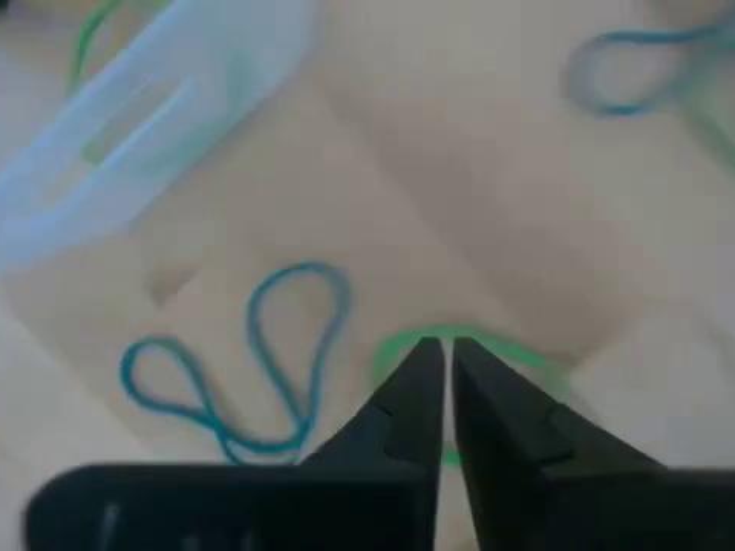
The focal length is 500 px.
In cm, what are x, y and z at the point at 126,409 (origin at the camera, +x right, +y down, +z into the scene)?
(-9.3, 5.2, 19.6)

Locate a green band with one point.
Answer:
[498,351]

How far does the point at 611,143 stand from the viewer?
15.3cm

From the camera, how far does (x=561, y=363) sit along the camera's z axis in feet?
0.553

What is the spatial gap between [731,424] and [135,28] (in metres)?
0.243

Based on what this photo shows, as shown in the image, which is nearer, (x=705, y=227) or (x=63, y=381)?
(x=705, y=227)

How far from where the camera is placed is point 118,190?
17.9 centimetres

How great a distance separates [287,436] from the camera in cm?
18.9

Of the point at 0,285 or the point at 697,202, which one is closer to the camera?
the point at 697,202

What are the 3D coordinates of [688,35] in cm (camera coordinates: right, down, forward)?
(9.8, -7.3, 14.4)

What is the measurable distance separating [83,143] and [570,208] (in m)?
0.168

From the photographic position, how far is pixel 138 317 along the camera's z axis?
0.188 m

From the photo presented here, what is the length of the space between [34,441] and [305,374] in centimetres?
11.7

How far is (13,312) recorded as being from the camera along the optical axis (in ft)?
0.640

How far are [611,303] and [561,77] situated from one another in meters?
0.076

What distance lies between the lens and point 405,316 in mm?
173

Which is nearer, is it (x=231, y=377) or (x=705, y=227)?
(x=705, y=227)

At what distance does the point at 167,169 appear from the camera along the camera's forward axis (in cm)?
17.5
